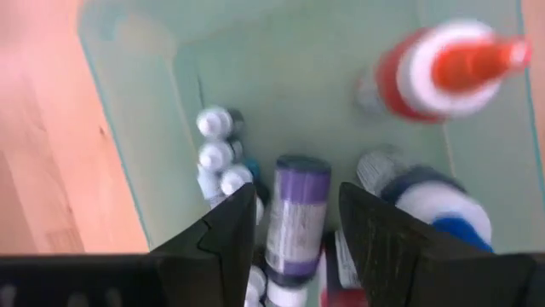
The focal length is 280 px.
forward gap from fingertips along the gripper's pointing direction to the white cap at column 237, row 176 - 0.049 m
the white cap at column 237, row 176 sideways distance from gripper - 0.030 m to the left
